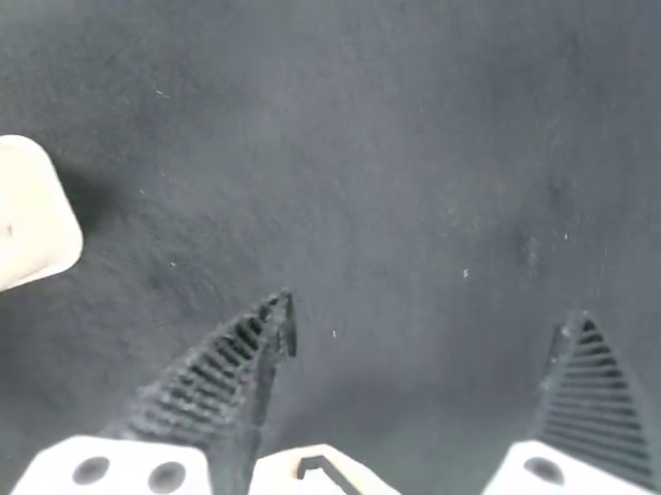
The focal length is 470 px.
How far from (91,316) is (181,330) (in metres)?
0.048

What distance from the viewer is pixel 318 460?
275mm

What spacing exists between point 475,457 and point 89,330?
0.232m

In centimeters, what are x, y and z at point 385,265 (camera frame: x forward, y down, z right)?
(25.3, 1.3, 3.3)

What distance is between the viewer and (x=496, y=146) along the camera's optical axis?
241mm

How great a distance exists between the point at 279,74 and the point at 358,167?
0.197ft

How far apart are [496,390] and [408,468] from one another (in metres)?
0.070

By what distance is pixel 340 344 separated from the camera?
26.2 cm

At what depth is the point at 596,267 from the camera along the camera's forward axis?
0.257m

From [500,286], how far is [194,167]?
17.4cm

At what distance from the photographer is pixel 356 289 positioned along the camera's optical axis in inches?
10.03

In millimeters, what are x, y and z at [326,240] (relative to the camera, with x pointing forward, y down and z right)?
(248, 0, 1)

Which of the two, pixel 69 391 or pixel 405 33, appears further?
pixel 69 391

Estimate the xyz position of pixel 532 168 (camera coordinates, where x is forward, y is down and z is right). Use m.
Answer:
(0.244, -0.038, 0.107)

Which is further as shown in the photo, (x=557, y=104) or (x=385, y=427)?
(x=385, y=427)

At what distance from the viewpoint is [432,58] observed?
0.759 feet

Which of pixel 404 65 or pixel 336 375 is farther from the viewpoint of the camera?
pixel 336 375

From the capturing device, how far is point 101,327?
0.255 meters

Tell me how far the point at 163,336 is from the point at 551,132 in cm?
23.0

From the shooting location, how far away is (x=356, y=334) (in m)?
0.261

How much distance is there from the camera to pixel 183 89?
9.09 inches
